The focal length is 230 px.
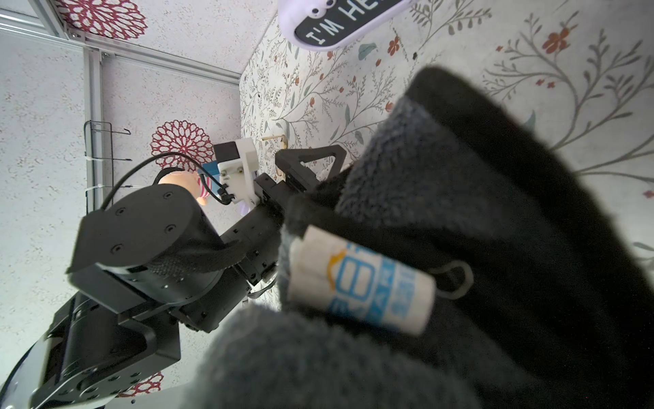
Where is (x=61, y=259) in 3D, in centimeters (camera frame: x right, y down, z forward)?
(-65.2, 13.6, 56.6)

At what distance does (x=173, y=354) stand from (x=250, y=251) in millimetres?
87

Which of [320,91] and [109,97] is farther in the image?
[109,97]

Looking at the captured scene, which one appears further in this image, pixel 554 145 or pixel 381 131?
pixel 554 145

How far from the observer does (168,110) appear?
70.2 cm

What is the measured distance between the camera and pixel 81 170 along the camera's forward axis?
0.589 m

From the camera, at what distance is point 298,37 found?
0.291 meters

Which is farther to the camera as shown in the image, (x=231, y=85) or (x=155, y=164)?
(x=231, y=85)

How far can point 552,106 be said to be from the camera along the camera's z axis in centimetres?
15.3

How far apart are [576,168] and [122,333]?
321 mm

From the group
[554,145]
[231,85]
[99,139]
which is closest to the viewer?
[554,145]

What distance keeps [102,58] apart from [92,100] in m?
0.119

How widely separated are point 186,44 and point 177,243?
28.96 inches

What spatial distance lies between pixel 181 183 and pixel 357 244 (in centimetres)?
67.3

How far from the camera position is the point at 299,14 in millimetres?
244

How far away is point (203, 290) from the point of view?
16.2 centimetres

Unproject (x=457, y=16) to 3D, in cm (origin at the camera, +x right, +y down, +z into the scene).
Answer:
(11.6, -14.9, 19.9)

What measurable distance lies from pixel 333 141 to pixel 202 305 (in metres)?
0.261

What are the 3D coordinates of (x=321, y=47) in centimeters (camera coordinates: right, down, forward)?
(-0.3, -19.6, 31.4)

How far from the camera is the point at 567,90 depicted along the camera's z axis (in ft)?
0.481

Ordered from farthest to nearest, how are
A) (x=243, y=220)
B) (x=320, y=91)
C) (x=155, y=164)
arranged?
(x=155, y=164)
(x=320, y=91)
(x=243, y=220)

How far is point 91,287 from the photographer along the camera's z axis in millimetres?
128

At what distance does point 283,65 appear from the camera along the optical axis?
1.581 feet
